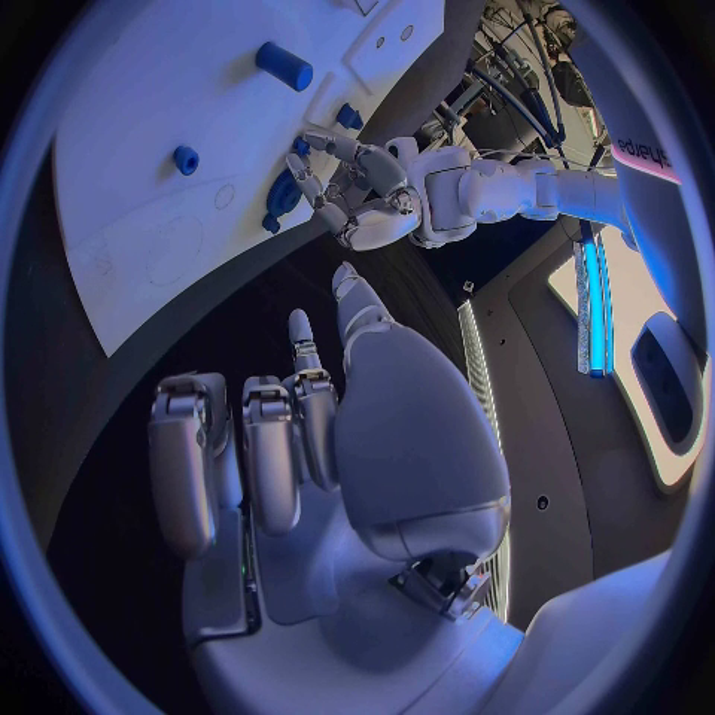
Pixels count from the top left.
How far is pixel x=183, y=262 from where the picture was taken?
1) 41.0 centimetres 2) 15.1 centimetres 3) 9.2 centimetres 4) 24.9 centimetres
2) 15.1 centimetres
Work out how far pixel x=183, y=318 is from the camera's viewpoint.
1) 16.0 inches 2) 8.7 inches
2) 8.7 inches
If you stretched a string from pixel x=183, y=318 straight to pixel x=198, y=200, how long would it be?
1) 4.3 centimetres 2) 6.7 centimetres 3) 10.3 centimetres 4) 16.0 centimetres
4) 16.0 centimetres
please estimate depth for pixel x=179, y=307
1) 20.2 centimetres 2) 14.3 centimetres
1) 20.2 centimetres
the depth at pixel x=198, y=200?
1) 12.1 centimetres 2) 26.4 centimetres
1) 12.1 centimetres
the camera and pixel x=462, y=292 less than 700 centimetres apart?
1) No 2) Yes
2) Yes
